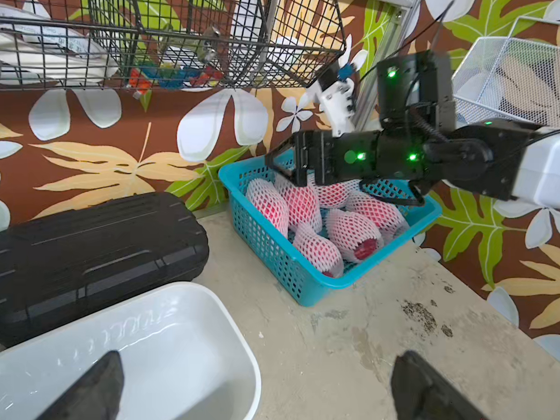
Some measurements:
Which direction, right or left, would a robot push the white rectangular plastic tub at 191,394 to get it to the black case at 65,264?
left
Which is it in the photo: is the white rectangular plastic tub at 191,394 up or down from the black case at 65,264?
down
